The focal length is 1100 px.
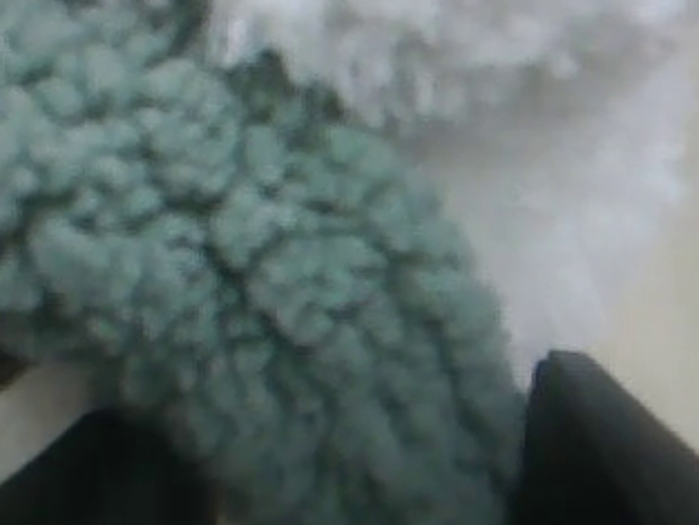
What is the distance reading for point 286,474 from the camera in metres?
0.099

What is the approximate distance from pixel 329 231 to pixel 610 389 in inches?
1.29

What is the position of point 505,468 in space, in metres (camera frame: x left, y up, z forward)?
(-0.016, -0.020, 0.111)

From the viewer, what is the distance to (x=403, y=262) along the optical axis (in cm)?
9.7

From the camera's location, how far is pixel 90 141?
0.086 metres

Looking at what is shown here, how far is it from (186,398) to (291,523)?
1.7cm

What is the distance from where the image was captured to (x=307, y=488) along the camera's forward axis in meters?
0.101

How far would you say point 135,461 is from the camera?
0.091 metres

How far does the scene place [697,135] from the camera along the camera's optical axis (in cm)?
25.8

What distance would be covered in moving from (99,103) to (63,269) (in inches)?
0.52

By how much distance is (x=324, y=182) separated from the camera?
0.094 metres

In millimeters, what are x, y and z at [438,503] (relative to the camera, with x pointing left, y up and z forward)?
(-9, -23, 106)

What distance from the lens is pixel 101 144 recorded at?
0.282 feet

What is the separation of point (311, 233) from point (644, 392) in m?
0.153

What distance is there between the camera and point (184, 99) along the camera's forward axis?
8.8 cm

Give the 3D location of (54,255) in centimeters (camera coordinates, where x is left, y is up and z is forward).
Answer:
(2.2, 0.1, 8.5)
